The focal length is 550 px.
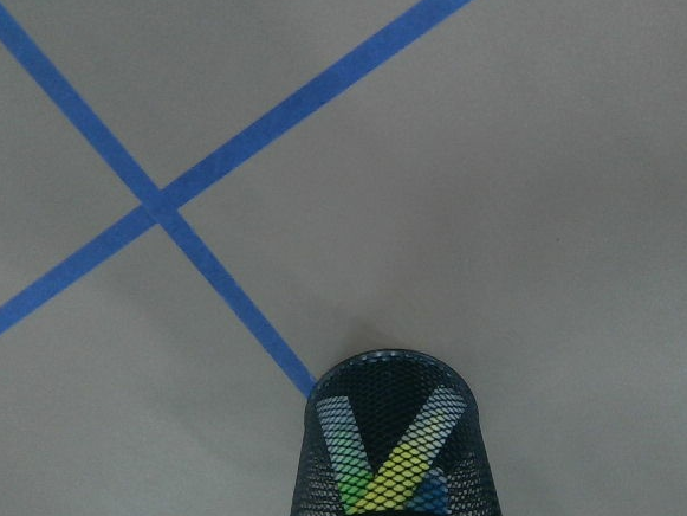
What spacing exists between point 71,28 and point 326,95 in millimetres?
96

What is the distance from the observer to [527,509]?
27.6 centimetres

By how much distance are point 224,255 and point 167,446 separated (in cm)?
11.0

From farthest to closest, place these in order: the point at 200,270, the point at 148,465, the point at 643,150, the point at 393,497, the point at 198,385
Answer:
1. the point at 148,465
2. the point at 198,385
3. the point at 200,270
4. the point at 643,150
5. the point at 393,497

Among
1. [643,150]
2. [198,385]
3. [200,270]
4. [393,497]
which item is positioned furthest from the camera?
[198,385]

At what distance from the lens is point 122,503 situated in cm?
29.0

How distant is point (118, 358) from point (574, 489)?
0.229 meters

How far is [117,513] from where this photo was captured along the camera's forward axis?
29.3cm

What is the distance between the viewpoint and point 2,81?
0.209 m

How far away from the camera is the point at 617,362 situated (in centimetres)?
24.1

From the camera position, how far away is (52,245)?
0.235m

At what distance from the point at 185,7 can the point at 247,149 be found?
5.4cm

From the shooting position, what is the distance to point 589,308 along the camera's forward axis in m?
0.231

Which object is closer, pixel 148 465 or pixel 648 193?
pixel 648 193

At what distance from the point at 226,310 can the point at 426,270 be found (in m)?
0.089

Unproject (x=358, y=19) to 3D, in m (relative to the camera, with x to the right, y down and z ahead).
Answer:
(0.005, -0.085, 0.193)

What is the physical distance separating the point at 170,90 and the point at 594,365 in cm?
21.2

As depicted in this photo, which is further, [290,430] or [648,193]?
[290,430]

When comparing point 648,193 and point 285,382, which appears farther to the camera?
point 285,382

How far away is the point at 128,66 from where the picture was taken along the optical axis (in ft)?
0.670

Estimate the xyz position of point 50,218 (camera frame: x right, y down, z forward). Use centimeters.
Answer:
(-12.2, -1.7, 23.0)

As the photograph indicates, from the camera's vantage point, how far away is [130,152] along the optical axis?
0.217 metres

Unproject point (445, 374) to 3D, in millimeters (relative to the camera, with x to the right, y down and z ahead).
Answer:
(45, 51, 241)
